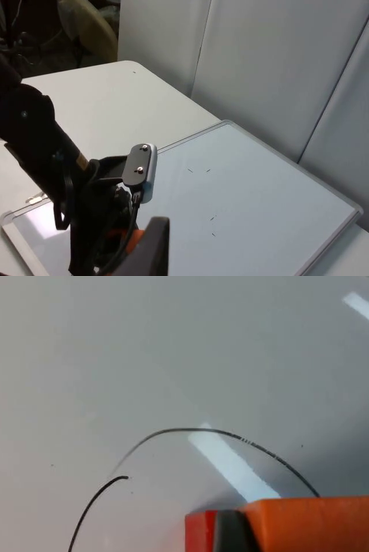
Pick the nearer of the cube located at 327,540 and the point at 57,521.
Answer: the cube located at 327,540
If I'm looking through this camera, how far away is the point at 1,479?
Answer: about 8.1 inches
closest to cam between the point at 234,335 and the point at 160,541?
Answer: the point at 160,541
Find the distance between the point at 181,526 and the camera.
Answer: about 8.2 inches
